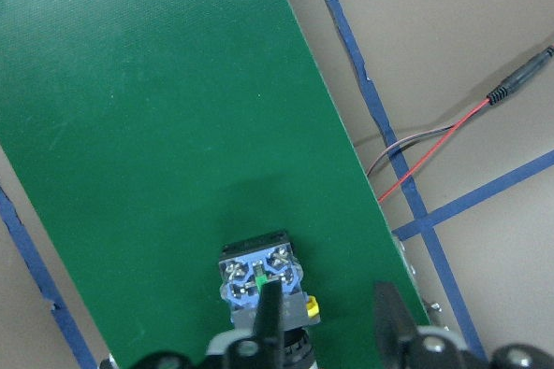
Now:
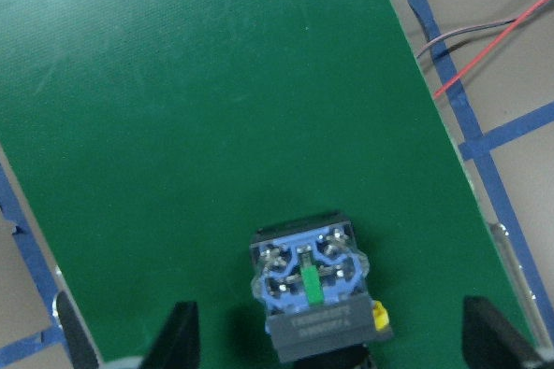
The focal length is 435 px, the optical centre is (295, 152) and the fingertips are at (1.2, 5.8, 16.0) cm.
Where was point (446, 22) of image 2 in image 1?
[400, 128]
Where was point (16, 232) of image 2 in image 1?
[54, 309]
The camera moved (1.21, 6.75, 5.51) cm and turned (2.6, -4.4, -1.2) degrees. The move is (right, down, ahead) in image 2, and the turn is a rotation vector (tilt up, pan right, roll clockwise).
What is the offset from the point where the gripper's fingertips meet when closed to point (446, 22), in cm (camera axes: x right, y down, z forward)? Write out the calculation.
In image 1: (400, 128)
Lens distortion: small
Without the rotation = (400, 128) rotated by (-2.6, 4.4, 1.2) degrees = (436, 150)
Parallax in y = 150 − 22 = 128 px
Pixels from centre = 150 − 152 = -2 px
Depth = (focal length × move down − pixels from centre × move ahead) ÷ parallax = (435 × 6.75 − (-2) × 5.51) ÷ 128 = (2936.25 − (-11.02)) ÷ 128 = 2947.27 ÷ 128 = 23.0 cm
Right of the camera = (x − centre x) × depth ÷ focal length = (446 − 295) × 23.0 ÷ 435 = 8.0 cm
Down from the camera = (y − centre y) × depth ÷ focal length = (22 − 152) × 23.0 ÷ 435 = -6.9 cm
From the fingertips = (right, down, depth) − fingertips = (8.0, -6.9, 23.0) − (1.2, 5.8, 16.0) = (6.8, -12.7, 7.0) cm
Would closing now pinch that exact spot? no
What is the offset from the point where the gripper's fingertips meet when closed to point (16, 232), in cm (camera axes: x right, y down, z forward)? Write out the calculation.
In image 1: (54, 309)
Lens distortion: small
Without the rotation = (54, 309) rotated by (-2.6, 4.4, 1.2) degrees = (89, 320)
Parallax in y = 320 − 232 = 88 px
Pixels from centre = 320 − 152 = 168 px
Depth = (focal length × move down − pixels from centre × move ahead) ÷ parallax = (435 × 6.75 − 168 × 5.51) ÷ 88 = (2936.25 − 925.68) ÷ 88 = 2010.57 ÷ 88 = 22.8 cm
Right of the camera = (x − centre x) × depth ÷ focal length = (16 − 295) × 22.8 ÷ 435 = -14.6 cm
Down from the camera = (y − centre y) × depth ÷ focal length = (232 − 152) × 22.8 ÷ 435 = 4.2 cm
From the fingertips = (right, down, depth) − fingertips = (-14.6, 4.2, 22.8) − (1.2, 5.8, 16.0) = (-15.8, -1.6, 6.8) cm
Would closing now pinch that exact spot? no
